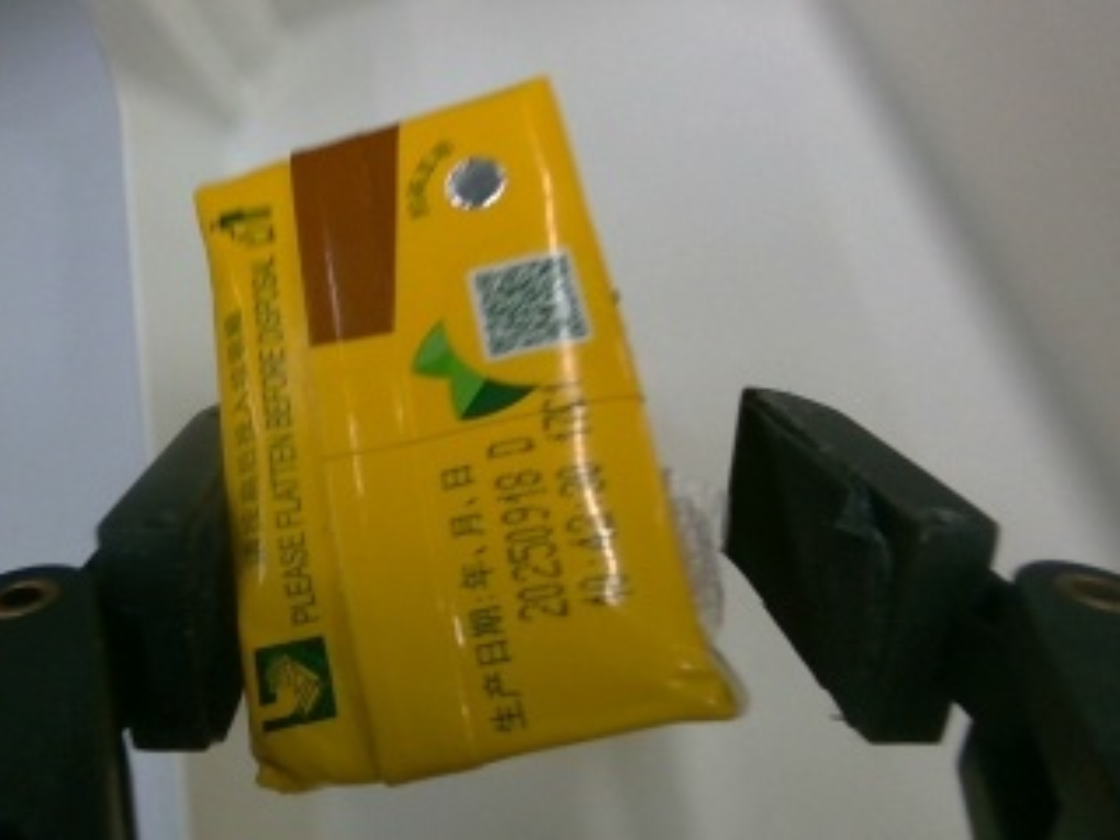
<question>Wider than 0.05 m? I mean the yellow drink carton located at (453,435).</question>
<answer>No.</answer>
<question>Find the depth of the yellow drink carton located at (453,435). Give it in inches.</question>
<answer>2.7</answer>
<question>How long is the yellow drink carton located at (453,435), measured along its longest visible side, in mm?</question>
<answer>62</answer>
